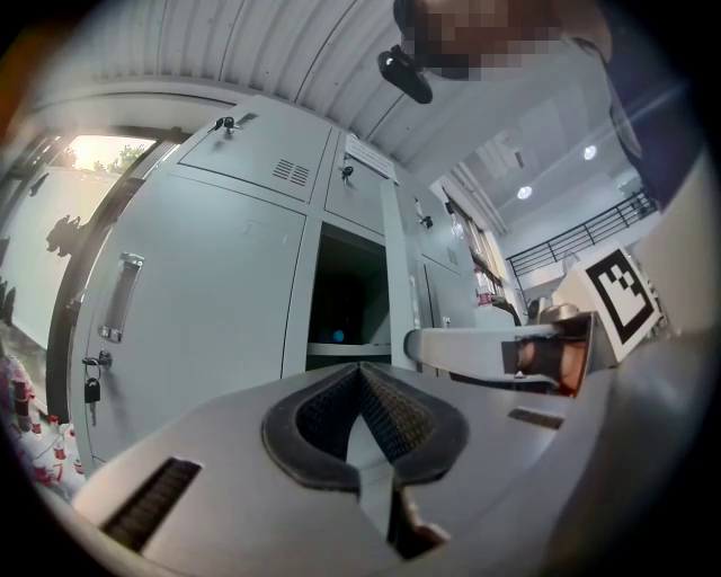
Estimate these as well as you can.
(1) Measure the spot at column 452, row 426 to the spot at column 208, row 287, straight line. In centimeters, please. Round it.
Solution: 25
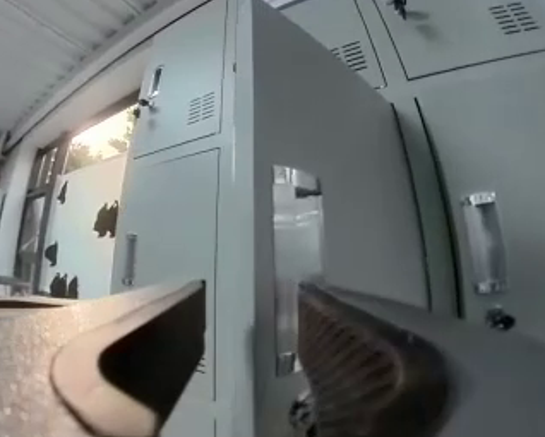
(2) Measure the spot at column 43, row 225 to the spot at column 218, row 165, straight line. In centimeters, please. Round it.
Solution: 287
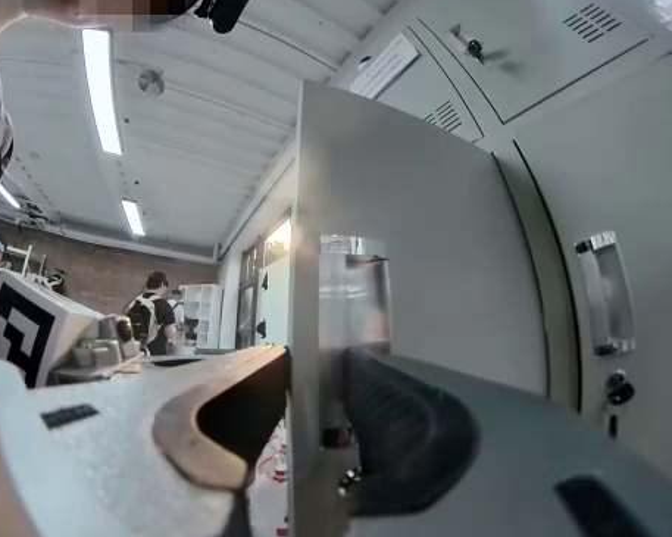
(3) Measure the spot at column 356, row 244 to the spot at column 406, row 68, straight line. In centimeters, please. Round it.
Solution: 49
